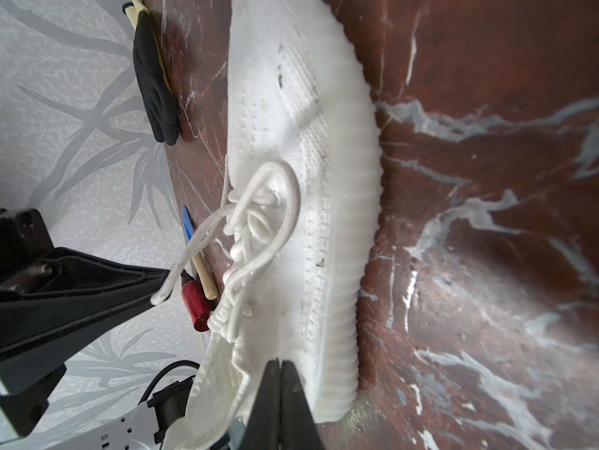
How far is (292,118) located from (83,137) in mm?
619

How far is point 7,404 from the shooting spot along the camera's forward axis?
0.349 feet

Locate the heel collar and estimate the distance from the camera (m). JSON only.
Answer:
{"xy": [223, 374], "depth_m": 0.163}

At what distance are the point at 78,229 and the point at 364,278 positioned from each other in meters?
0.658

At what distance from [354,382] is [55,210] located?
66.5cm

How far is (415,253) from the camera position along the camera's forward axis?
0.374ft

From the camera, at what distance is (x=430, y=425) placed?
0.426 ft

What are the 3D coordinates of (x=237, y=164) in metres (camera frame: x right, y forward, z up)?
(-0.036, 0.142, 0.032)

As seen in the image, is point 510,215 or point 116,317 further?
point 116,317

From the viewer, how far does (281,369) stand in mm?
85

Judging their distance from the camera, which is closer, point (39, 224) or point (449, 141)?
point (449, 141)

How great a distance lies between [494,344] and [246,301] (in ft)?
0.338

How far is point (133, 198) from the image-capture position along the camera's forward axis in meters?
0.581

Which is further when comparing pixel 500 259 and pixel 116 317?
pixel 116 317

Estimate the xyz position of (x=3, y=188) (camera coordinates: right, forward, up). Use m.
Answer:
(-0.581, 0.444, 0.067)

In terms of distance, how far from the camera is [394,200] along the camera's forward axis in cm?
11.6

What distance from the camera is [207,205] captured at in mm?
364

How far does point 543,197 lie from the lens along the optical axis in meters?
0.078
